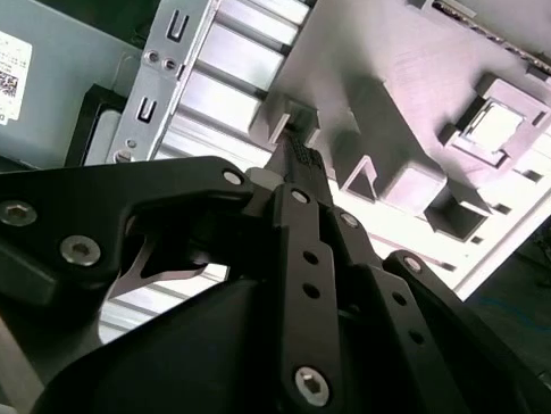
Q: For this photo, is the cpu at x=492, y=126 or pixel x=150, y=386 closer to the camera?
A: Pixel x=150, y=386
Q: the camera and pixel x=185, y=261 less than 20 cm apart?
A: Yes
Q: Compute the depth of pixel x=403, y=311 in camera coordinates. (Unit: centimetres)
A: 9.2 cm
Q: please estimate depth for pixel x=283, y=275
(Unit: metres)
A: 0.086 m
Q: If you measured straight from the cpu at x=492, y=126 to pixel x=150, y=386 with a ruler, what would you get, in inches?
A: 14.3 in
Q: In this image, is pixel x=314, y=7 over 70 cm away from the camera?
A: No
